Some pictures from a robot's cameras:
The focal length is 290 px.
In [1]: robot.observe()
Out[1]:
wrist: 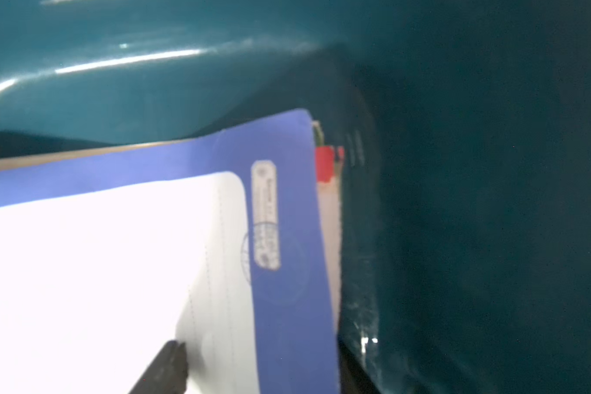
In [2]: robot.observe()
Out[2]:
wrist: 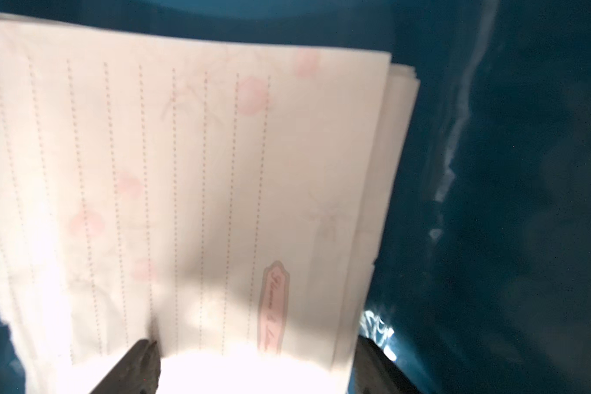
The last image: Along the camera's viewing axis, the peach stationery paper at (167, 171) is eight centimetres out.
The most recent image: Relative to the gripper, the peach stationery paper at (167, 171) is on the left.
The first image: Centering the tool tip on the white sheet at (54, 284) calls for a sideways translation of six centimetres left.
